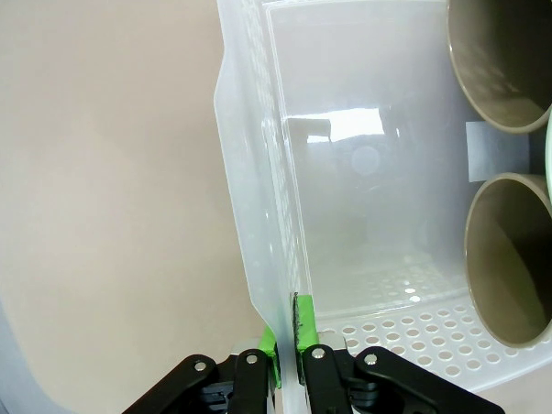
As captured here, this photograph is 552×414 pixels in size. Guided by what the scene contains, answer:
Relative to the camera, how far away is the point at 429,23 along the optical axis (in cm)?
17.7

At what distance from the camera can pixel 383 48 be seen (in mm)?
186

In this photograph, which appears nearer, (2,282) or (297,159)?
(297,159)

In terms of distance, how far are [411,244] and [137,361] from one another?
0.866ft

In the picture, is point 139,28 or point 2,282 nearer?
point 139,28

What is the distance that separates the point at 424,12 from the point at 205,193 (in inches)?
7.63

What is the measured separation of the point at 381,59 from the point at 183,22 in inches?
5.45

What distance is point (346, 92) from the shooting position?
0.195m

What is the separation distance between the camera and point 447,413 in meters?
0.066

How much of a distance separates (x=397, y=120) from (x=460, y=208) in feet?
0.238

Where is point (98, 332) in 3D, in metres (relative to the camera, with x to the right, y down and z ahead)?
(-0.175, 0.122, 0.279)

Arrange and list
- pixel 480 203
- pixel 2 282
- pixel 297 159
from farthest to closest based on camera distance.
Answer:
pixel 2 282 > pixel 297 159 > pixel 480 203

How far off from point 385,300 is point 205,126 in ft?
0.568

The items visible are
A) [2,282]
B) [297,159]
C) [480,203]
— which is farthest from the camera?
[2,282]

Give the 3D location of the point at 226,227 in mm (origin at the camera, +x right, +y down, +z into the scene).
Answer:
(-34, 14, 229)

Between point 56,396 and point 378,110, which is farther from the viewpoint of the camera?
point 56,396

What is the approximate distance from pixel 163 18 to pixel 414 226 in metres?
0.231

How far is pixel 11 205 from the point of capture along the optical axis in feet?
0.899

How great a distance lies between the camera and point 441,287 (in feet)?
0.690

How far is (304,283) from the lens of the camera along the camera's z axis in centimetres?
22.0

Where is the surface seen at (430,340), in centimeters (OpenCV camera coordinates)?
(9.5, 8.2, 17.7)

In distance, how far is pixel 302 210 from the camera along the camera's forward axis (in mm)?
215

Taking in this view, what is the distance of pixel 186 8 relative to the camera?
203mm
